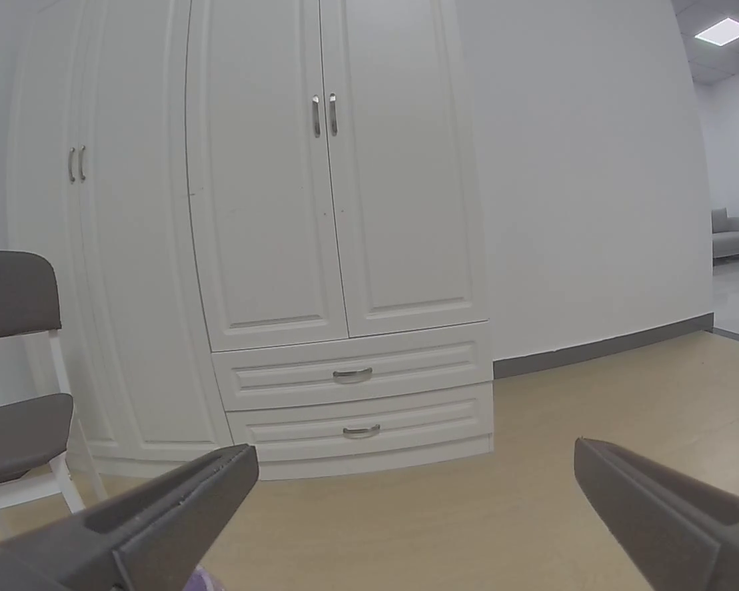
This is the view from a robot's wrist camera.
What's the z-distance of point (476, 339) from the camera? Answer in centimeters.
Estimated at 94.3 cm.
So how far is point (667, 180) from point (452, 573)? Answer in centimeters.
Somewhere around 204.9 cm.
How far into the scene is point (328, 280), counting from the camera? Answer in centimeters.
Estimated at 92.5 cm.
